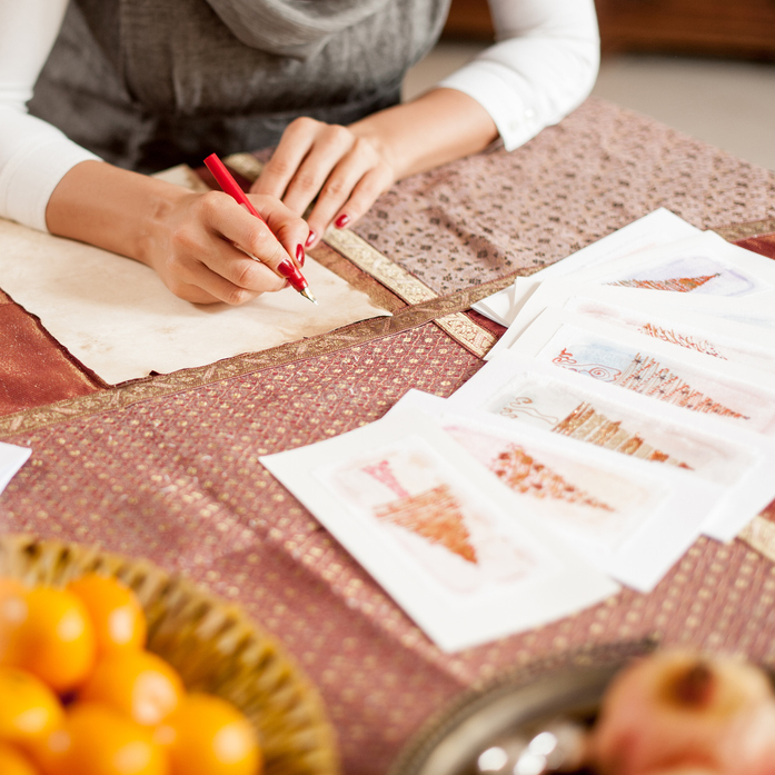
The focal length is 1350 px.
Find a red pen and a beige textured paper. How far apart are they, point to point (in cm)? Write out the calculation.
Red pen: at (245, 201), depth ≈ 94.7 cm
Beige textured paper: at (140, 302), depth ≈ 94.5 cm
Gap in the image plane ≈ 10.2 cm
Depth gap = 94.7 - 94.5 = 0.2 cm
Straight-line distance = √(gap in the image plane² + depth gap²) = √(10.2² + 0.2²) = 10.2 cm
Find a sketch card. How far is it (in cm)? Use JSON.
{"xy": [638, 434], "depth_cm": 78.5}
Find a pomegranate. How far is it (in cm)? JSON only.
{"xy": [698, 723], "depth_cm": 52.7}
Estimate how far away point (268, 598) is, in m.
0.680
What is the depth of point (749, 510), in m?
0.722
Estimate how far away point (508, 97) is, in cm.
118.3
